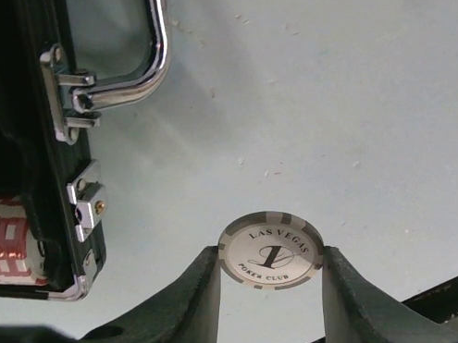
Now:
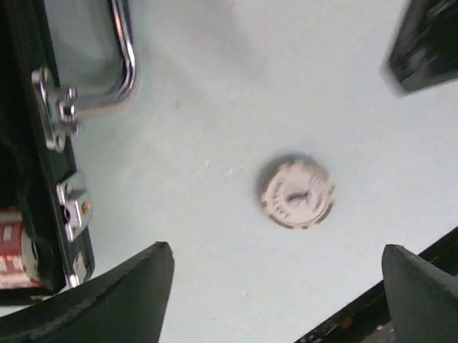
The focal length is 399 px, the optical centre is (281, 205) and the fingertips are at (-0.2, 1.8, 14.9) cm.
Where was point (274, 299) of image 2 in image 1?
[293, 302]
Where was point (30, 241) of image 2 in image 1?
[35, 240]
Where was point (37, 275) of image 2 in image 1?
[43, 274]
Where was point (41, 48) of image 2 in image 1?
[53, 23]
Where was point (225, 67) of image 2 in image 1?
[273, 55]
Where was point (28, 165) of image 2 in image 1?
[34, 158]
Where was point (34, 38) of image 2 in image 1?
[45, 11]
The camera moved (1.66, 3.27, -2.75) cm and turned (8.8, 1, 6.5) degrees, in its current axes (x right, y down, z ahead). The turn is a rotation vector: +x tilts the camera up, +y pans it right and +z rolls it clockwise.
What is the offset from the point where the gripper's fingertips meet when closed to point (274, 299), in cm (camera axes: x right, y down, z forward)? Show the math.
Match in image 1: (293, 302)
Lens distortion: small
Without the rotation = (293, 302) rotated by (-8.8, -1, -6.5) degrees = (302, 368)
Shift in y = 368 - 299 = 69 px
Pixels from centre = 368 - 205 = 163 px
Depth = (focal length · move down - pixels from centre · move ahead) / shift = (399 · 3.27 - 163 · (-2.75)) / 69 = (1304.73 - (-448.25)) / 69 = 1752.98 / 69 = 25.4 cm
Right of the camera = (x - centre x) · depth / focal length = (274 - 281) · 25.4 / 399 = -0.4 cm
Down from the camera = (y - centre y) · depth / focal length = (299 - 205) · 25.4 / 399 = 6.0 cm
Offset = (right, down, depth) - fingertips = (-0.4, 6.0, 25.4) - (-0.2, 1.8, 14.9) = (-0.2, 4.2, 10.5) cm
Would the fingertips close on that exact spot? no
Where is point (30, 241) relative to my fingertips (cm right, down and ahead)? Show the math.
Match in image 1: (35, 240)
Lens distortion: small
Without the rotation = (35, 240) rotated by (-8.8, -1, -6.5) degrees = (27, 333)
Shift in y = 333 - 241 = 92 px
Pixels from centre = 333 - 205 = 128 px
Depth = (focal length · move down - pixels from centre · move ahead) / shift = (399 · 3.27 - 128 · (-2.75)) / 92 = (1304.73 - (-352)) / 92 = 1656.73 / 92 = 18.0 cm
Right of the camera ≈ -11.5 cm
Down from the camera ≈ 1.7 cm
Offset = (right, down, depth) - fingertips = (-11.5, 1.7, 18.0) - (-0.2, 1.8, 14.9) = (-11.3, -0.1, 3.1) cm
Would the fingertips close on that exact spot? no
